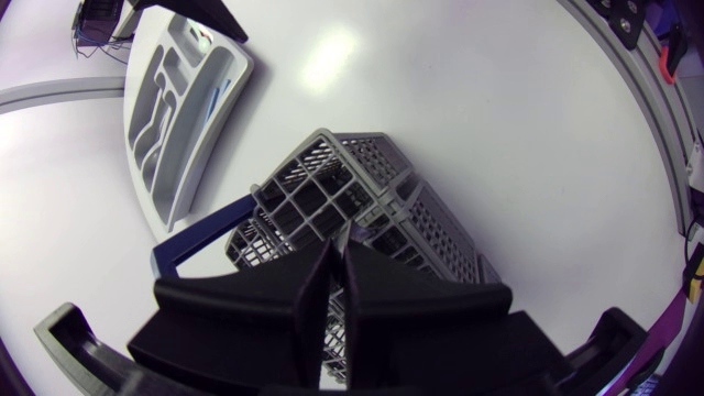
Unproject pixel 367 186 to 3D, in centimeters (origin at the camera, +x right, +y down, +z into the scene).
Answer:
(1.4, 0.4, 13.1)

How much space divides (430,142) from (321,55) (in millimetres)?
150

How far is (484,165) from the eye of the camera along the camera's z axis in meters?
0.205

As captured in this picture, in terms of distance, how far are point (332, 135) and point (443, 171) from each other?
0.136 metres

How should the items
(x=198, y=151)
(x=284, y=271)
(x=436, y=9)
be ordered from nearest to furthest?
(x=284, y=271), (x=436, y=9), (x=198, y=151)

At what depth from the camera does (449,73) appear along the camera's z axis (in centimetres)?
20.2

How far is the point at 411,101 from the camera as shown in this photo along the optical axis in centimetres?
22.3

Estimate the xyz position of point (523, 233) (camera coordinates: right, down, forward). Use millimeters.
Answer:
(181, 54, 197)

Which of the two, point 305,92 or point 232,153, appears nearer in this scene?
point 305,92

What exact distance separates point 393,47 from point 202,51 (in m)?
0.309

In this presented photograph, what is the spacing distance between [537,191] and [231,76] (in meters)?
0.402

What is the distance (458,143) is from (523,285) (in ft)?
0.575

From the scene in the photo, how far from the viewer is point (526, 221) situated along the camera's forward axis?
19.4 cm

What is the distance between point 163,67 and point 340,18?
0.331 meters

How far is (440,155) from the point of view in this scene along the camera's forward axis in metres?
0.222

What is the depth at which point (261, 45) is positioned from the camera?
0.931ft

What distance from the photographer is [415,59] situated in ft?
0.700

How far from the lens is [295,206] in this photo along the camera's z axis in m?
0.147

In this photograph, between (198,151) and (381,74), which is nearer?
(381,74)

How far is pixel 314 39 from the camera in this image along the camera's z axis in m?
0.252

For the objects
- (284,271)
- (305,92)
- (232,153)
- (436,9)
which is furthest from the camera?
(232,153)

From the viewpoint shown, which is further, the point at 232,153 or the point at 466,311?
the point at 232,153

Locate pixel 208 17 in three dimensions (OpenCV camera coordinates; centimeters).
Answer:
(-7.8, -9.6, 10.8)
